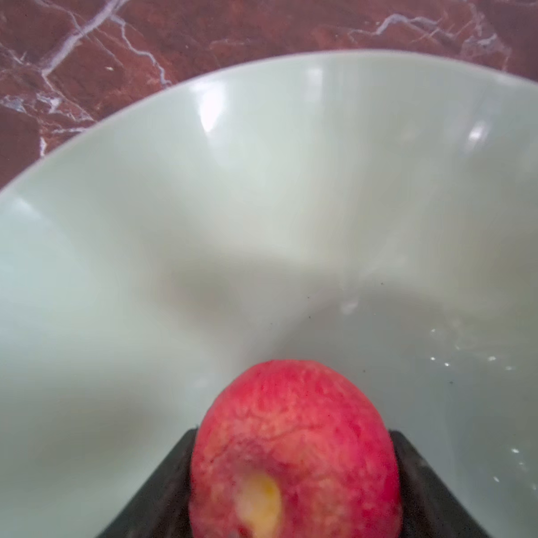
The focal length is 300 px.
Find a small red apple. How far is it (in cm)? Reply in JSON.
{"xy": [296, 469], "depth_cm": 6.6}
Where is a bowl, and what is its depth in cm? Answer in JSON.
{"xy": [364, 232], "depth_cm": 9.8}
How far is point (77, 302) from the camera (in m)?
0.085
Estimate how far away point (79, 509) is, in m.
0.096
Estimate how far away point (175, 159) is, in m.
0.078
